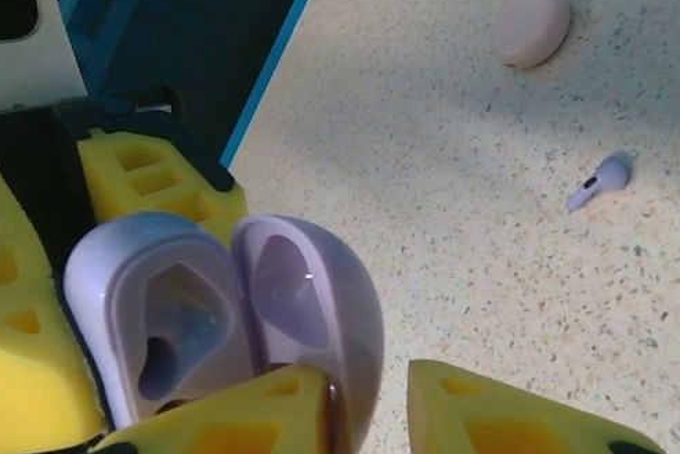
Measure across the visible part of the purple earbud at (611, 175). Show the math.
True size ~ 2.9 cm
Edges: (582, 205), (627, 160)
Size in pixels = sqrt((627 - 582)**2 + (205 - 160)**2) = 64 px
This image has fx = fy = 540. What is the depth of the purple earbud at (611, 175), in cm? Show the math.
Depth = focal length * true size / size in pixels = 540 * 2.9 / 64 = 24.5 cm
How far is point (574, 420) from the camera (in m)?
0.068
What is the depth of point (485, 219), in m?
0.307
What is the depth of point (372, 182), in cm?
41.3
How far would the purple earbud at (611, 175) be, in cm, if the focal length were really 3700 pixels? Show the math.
Depth = focal length * true size / size in pixels = 3700 * 2.9 / 64 = 167.7 cm
